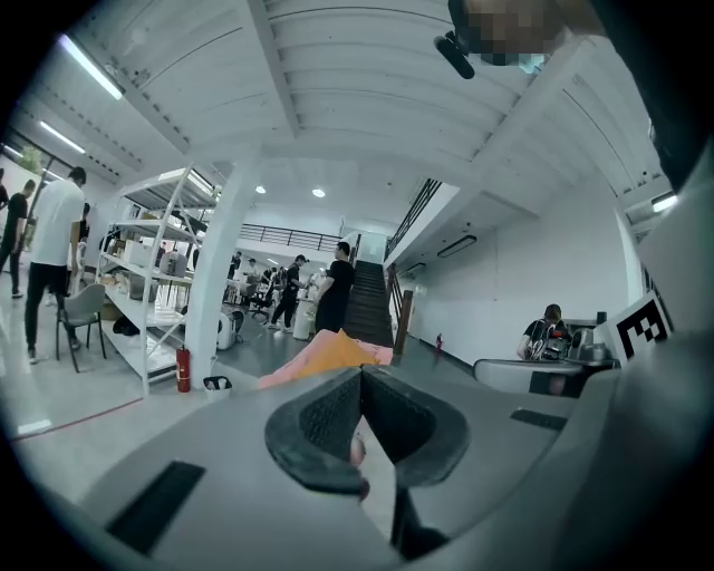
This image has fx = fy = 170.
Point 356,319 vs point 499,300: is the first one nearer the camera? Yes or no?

no

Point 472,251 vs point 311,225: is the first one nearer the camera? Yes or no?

yes

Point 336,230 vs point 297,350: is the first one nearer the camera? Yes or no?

no

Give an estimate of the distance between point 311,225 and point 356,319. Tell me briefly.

Roughly 4.86 m.

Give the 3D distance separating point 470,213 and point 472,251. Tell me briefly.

approx 1.08 m

